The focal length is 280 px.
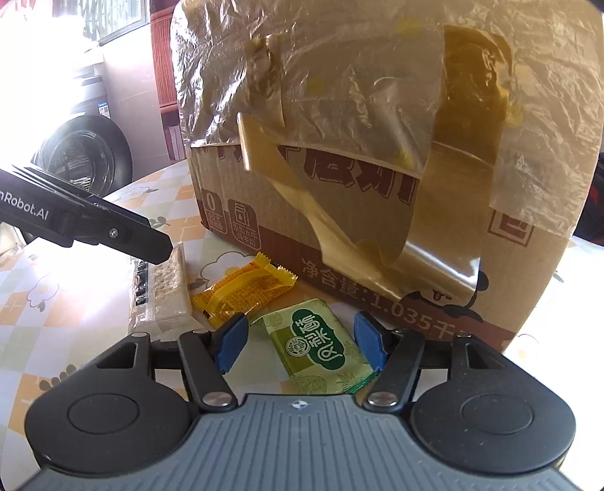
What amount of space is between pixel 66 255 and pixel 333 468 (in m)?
0.399

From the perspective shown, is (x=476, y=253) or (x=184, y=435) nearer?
(x=184, y=435)

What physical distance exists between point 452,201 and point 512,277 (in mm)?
59

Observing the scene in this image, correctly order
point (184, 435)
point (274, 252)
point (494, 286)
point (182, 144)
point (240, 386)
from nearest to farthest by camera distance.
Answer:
point (184, 435), point (494, 286), point (240, 386), point (274, 252), point (182, 144)

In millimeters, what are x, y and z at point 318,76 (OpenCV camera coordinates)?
(9, -86, 122)

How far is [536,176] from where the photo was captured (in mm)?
80

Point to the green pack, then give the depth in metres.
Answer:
(317,346), 0.158 metres

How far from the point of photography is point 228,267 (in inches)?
9.61

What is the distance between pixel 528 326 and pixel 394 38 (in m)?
0.214

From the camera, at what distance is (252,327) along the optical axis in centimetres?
18.7

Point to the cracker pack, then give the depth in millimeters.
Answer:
(169,287), 194 millimeters

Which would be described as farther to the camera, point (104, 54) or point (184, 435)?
point (104, 54)

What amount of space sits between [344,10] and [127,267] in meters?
0.285

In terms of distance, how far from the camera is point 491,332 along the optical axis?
12.7 cm

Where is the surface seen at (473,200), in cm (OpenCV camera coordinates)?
(6.5, -1.8, 9.0)

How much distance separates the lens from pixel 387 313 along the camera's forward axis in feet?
0.577

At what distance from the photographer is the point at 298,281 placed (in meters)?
0.222

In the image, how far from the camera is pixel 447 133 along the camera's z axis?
0.097m

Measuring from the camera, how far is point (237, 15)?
0.128 metres

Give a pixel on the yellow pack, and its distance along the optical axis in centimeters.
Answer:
(245, 293), 19.9 centimeters
